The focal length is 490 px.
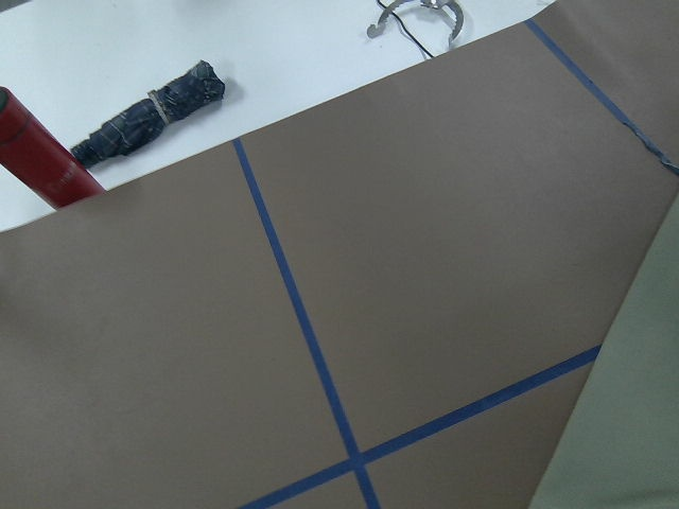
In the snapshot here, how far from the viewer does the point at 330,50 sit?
0.81m

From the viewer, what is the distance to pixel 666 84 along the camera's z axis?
554 mm

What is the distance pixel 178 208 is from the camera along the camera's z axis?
57.3cm

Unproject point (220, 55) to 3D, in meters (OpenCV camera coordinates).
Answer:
(-0.203, -0.343, 0.837)

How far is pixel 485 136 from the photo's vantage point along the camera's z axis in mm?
558

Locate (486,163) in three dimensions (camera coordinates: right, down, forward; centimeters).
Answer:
(16.1, -10.3, 54.1)

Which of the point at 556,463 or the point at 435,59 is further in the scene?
the point at 435,59

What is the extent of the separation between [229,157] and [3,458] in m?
0.39

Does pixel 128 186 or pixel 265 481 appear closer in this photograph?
pixel 265 481

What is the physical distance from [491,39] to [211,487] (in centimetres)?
59.8

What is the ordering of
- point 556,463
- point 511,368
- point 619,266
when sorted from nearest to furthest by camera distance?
point 556,463 → point 511,368 → point 619,266

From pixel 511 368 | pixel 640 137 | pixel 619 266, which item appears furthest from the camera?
pixel 640 137

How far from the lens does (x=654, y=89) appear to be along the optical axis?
553 mm

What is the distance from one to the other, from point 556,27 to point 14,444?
764mm

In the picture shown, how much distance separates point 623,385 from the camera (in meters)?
0.42

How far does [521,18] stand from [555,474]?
0.69m

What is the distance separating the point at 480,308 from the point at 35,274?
0.49m

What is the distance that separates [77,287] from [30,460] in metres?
0.18

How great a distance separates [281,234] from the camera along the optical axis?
537 millimetres

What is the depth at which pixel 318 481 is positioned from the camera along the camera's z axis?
419 millimetres

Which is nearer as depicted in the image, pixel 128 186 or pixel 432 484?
pixel 432 484

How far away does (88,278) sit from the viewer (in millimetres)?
546

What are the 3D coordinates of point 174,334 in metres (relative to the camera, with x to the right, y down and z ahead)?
(-0.168, 0.078, 0.500)
